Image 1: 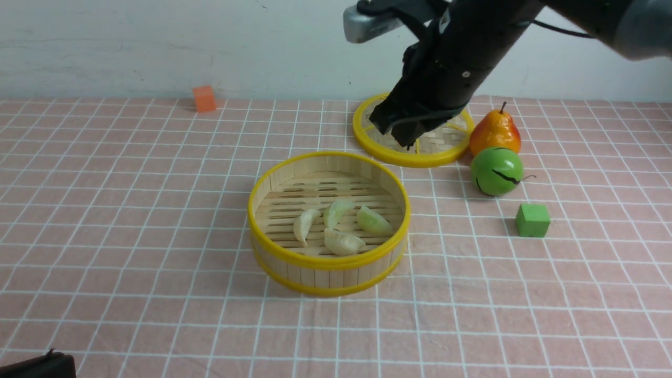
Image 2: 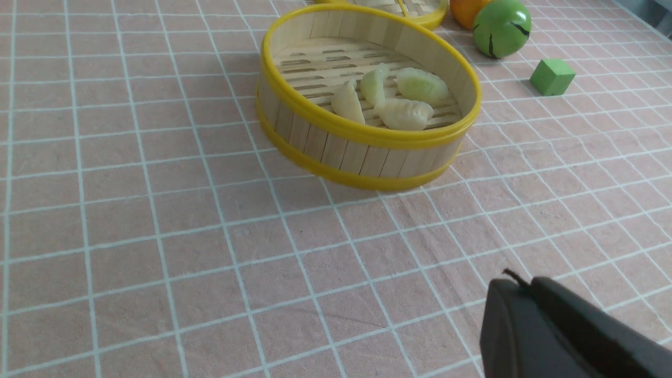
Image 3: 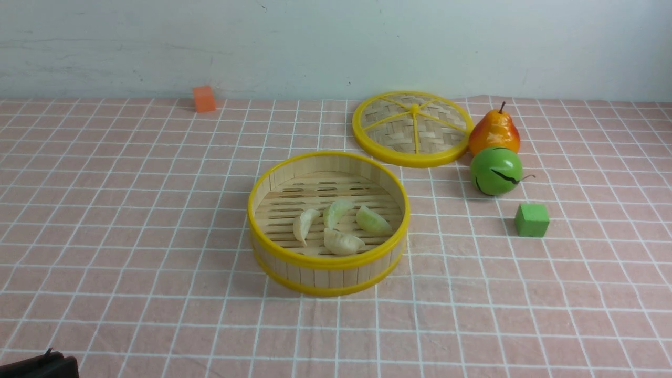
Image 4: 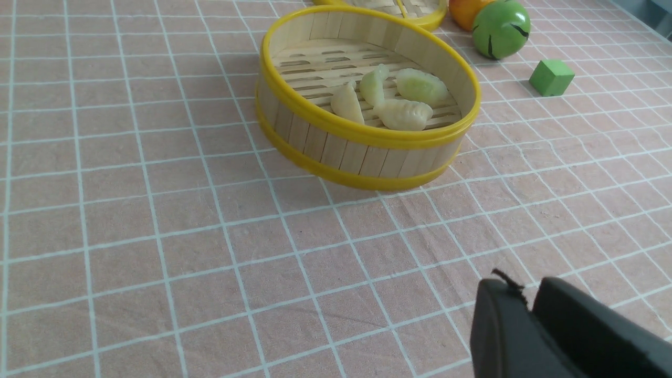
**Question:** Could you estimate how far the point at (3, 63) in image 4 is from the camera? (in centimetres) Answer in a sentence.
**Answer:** The distance from the camera to the point at (3, 63) in image 4 comes out to 43.6 cm.

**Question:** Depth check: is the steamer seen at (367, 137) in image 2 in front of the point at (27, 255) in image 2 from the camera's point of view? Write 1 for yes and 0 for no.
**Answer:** 0

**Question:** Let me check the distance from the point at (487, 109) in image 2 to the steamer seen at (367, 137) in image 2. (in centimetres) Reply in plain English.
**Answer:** Straight-line distance, the point at (487, 109) in image 2 to the steamer seen at (367, 137) in image 2: 28.3 cm.

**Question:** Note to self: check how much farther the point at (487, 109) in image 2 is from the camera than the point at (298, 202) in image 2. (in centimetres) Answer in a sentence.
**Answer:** From the camera, the point at (487, 109) in image 2 is more distant than the point at (298, 202) in image 2 by 19.5 cm.

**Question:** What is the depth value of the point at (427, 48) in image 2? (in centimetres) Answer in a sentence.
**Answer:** The camera is separated from the point at (427, 48) in image 2 by 52.0 cm.

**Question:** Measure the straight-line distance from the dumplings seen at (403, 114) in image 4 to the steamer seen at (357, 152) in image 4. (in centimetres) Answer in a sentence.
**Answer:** Between the dumplings seen at (403, 114) in image 4 and the steamer seen at (357, 152) in image 4, the distance is 7.2 cm.

